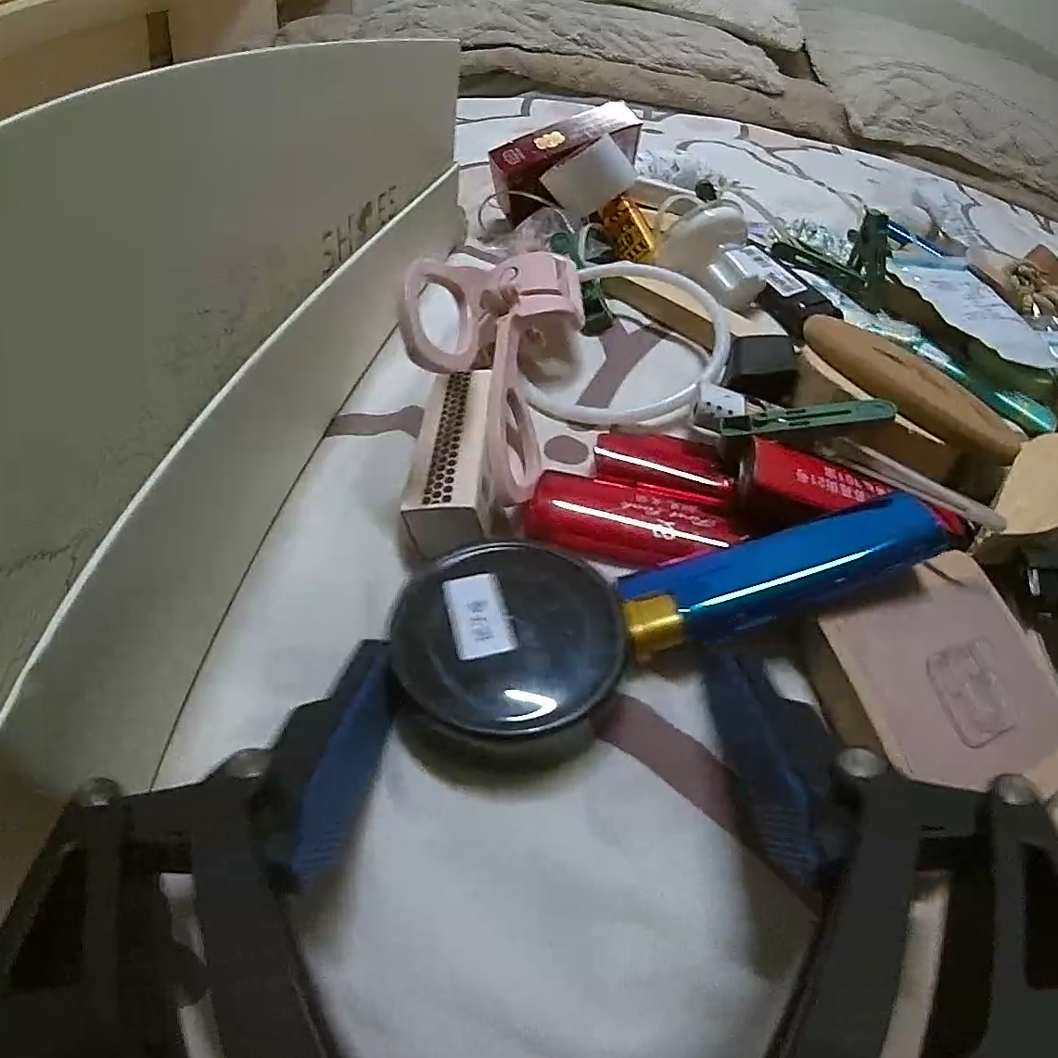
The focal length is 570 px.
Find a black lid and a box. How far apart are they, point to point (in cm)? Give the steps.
Black lid: pixel (505, 639), depth ~ 10.7 cm
Box: pixel (526, 158), depth ~ 26.4 cm
Offset in the image plane ~ 21.0 cm
Depth offset = 26.4 - 10.7 = 15.7 cm
Straight-line distance = sqrt(offset in the image plane**2 + depth offset**2) = sqrt(21.0**2 + 15.7**2) = 26.2 cm
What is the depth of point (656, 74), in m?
0.625
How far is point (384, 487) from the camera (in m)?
0.157
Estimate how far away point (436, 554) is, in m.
0.140
